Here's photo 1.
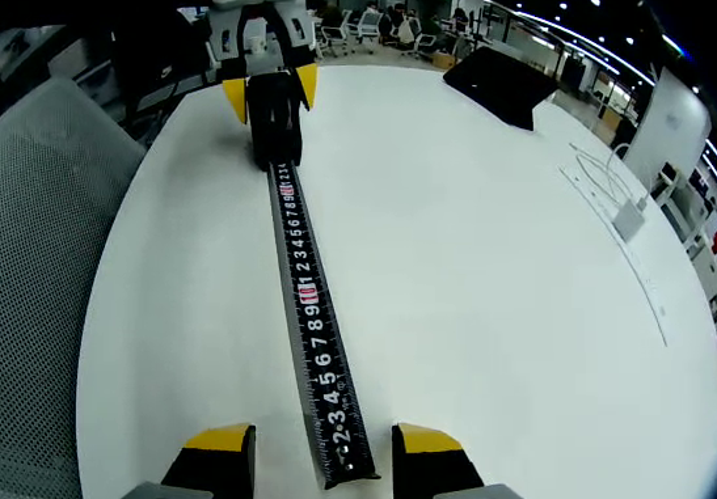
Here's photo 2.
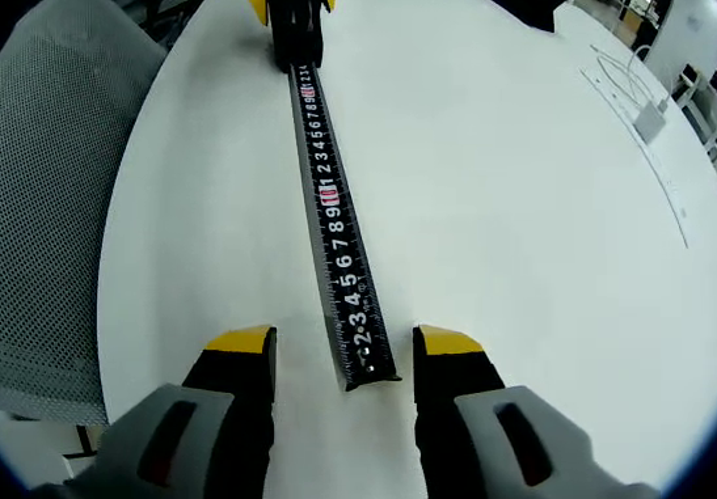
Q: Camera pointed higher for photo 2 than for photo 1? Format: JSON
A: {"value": "no"}
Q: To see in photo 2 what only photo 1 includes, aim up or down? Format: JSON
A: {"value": "up"}
